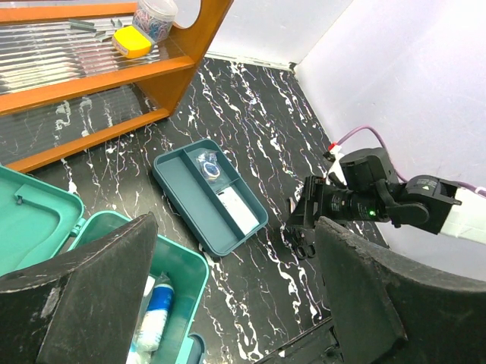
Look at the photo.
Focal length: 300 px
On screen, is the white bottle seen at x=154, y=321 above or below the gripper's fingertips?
In the image, the white bottle seen at x=154, y=321 is below the gripper's fingertips.

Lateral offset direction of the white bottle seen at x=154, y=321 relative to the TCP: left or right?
It's left for the white bottle seen at x=154, y=321.

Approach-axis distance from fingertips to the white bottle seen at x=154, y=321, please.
Around 0.027 m forward.

